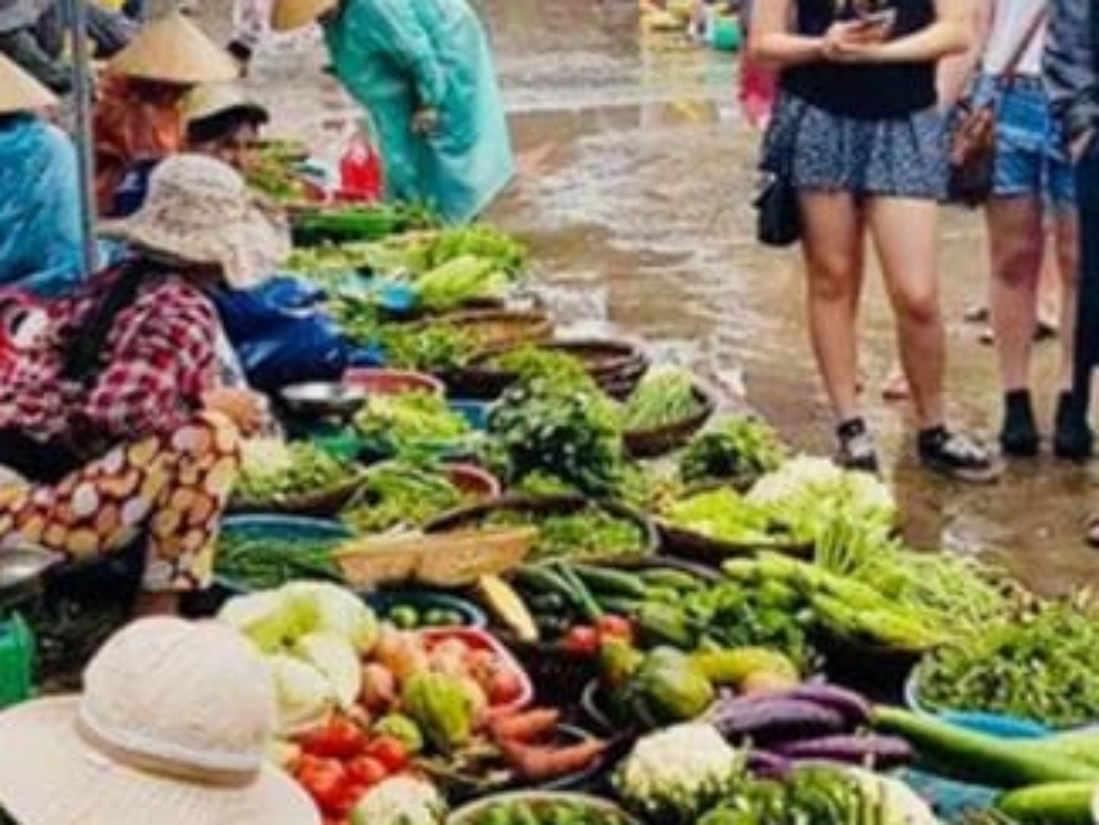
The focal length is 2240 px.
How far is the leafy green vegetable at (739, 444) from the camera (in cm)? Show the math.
Edges: (679, 456), (786, 456)
Actual size ≈ 28.8 cm
Apparent size = 786 - 679 = 107 px
Depth = focal length × actual size / apparent size = 2240 × 28.8 / 107 = 602.9 cm
